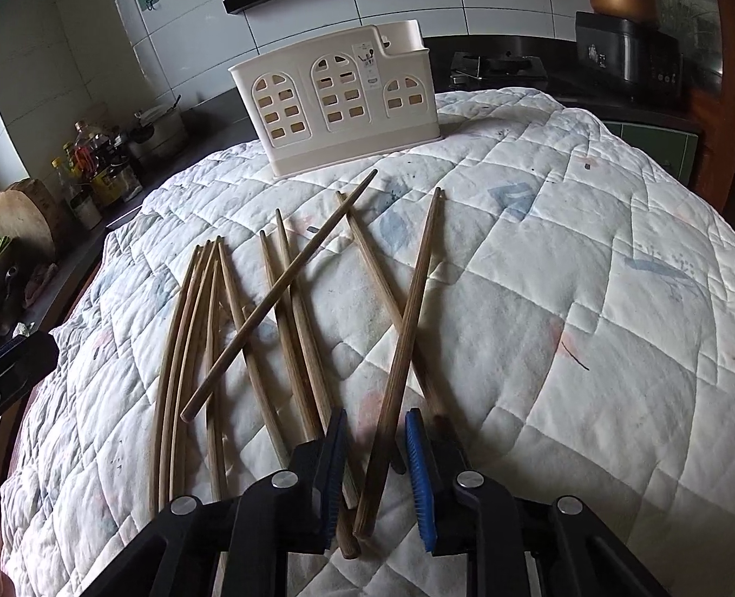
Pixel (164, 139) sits 798 millimeters from the camera.
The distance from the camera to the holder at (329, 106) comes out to 295 millimeters.
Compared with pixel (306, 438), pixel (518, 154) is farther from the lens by 148 millimeters.
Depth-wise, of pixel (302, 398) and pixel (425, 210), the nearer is pixel (302, 398).
